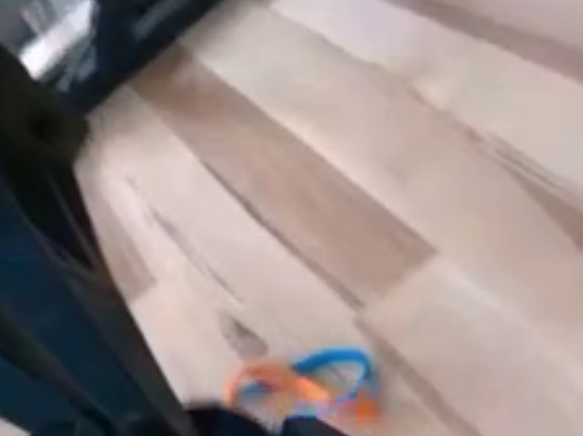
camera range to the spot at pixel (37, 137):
152 mm.
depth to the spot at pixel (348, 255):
364 mm.
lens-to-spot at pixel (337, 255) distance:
366 mm.
